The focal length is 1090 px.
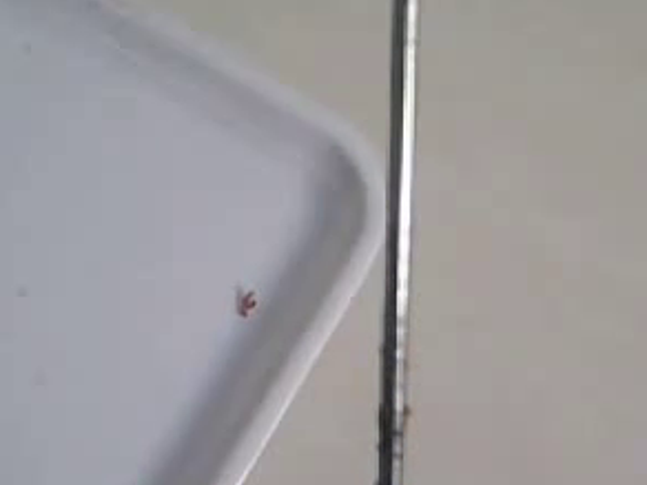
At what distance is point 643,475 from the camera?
27.3cm

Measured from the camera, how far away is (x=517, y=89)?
0.307m

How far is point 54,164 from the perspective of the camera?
0.287m

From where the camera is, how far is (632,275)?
29.1cm

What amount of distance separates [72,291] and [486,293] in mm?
106

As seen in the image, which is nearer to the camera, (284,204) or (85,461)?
(85,461)

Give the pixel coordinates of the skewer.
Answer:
(402, 133)

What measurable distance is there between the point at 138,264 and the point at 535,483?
0.115 m

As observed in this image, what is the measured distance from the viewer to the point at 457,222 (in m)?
0.292

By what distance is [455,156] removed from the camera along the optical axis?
0.298m

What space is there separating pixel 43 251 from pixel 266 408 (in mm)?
70

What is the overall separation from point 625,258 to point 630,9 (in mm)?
77

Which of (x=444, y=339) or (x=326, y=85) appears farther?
(x=326, y=85)

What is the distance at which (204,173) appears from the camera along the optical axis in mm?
290

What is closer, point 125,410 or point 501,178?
point 125,410

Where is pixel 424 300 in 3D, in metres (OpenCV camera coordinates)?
(0.026, 0.015, 0.284)

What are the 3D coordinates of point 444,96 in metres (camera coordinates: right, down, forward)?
(0.034, -0.041, 0.304)

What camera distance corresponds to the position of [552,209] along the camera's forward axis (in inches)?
11.64
